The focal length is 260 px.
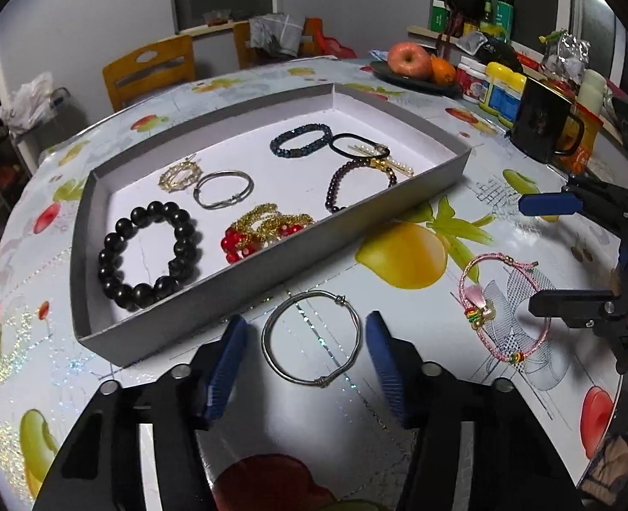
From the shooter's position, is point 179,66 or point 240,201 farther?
point 179,66

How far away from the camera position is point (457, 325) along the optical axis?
12.6 cm

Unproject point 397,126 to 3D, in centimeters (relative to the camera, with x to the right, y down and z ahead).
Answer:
(8.6, -13.2, 23.7)

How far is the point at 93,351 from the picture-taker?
0.086m

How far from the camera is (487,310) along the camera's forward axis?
0.425 ft

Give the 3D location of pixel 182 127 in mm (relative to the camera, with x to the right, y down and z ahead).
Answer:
(-127, -125, 211)

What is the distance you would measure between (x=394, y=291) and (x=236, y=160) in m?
0.176

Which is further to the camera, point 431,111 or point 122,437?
point 431,111

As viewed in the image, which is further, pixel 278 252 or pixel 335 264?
pixel 335 264

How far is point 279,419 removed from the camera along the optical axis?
0.325 ft

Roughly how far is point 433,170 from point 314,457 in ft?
0.577

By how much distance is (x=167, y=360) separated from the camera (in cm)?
11.2

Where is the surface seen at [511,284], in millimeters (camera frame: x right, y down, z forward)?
(134, 20, 140)

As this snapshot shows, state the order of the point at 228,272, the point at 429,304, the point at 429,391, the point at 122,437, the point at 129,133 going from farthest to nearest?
the point at 129,133
the point at 429,304
the point at 228,272
the point at 429,391
the point at 122,437

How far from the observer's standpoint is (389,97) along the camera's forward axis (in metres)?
0.358

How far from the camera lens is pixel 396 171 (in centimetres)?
20.9

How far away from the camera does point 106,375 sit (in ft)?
0.333

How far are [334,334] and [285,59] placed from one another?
126.4 cm

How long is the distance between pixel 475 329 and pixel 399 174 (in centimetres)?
14.0

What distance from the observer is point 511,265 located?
150mm

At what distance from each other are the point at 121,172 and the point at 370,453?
0.952 feet

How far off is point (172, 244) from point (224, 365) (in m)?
0.109

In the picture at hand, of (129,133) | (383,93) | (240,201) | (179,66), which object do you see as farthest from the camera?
(179,66)
